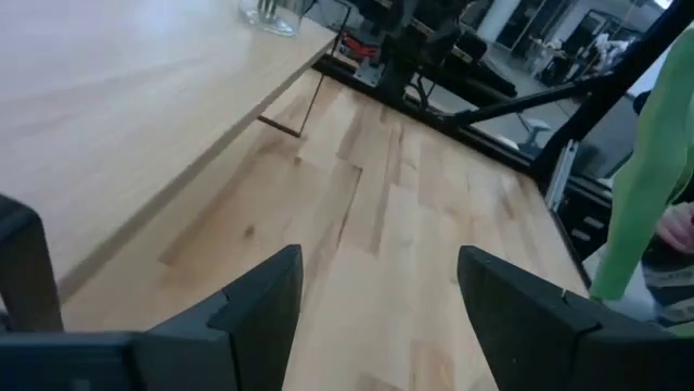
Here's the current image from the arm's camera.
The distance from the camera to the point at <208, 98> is 192 mm.
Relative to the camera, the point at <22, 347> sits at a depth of 33 mm.
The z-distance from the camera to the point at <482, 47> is 507 mm.
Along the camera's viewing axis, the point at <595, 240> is 779 mm out.
